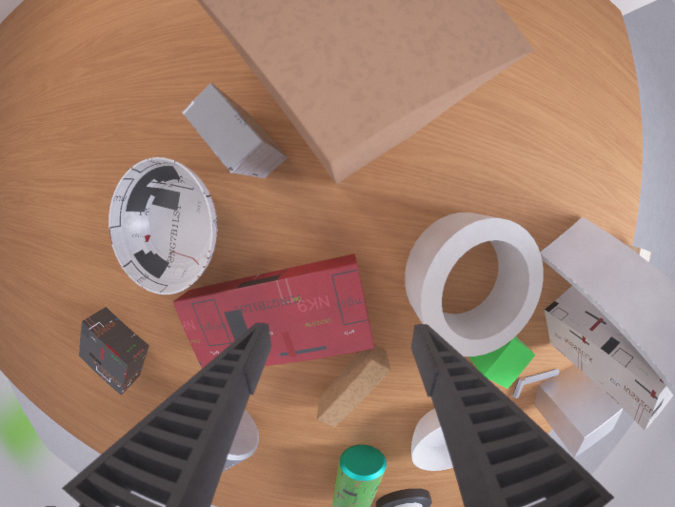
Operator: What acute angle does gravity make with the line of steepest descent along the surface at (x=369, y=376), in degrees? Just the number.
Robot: 90
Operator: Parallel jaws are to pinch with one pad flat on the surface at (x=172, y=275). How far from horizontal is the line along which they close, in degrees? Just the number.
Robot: 31
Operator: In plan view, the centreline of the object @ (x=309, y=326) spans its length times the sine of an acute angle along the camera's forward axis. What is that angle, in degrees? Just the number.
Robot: 13
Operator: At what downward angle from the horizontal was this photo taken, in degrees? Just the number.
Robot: 77
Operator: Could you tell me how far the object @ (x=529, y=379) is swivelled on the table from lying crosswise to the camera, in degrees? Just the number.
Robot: 1
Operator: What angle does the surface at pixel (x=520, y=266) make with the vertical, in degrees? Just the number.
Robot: 0
